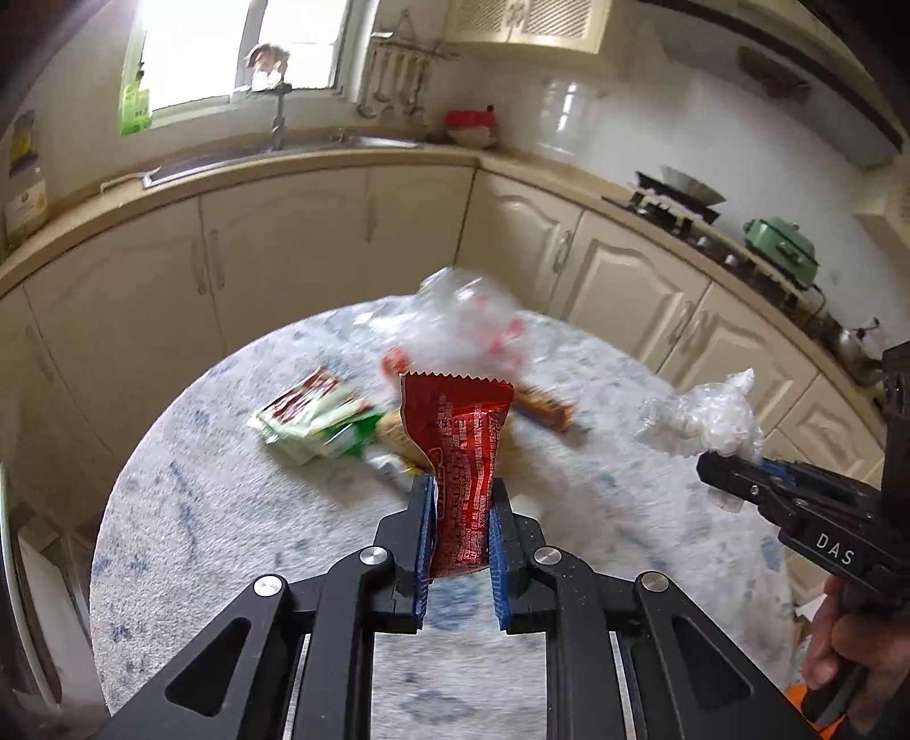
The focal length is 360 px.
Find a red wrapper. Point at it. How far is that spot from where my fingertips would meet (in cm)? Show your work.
Where the fingertips would meet: pixel (459, 492), depth ≈ 13.1 cm
Red wrapper: pixel (453, 417), depth ≈ 11.8 cm
Ahead = object depth - fingertip depth = 11.8 - 13.1 = -1.3 cm
Right of the fingertips ≈ -0.2 cm
Down from the fingertips ≈ -2.9 cm
Straight-line distance = √(ahead² + right² + down²) = √((-1.3)² + (-0.2)² + (-2.9)²) = 3.2 cm
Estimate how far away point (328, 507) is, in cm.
21.0
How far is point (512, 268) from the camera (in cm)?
110.6
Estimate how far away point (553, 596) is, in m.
0.070
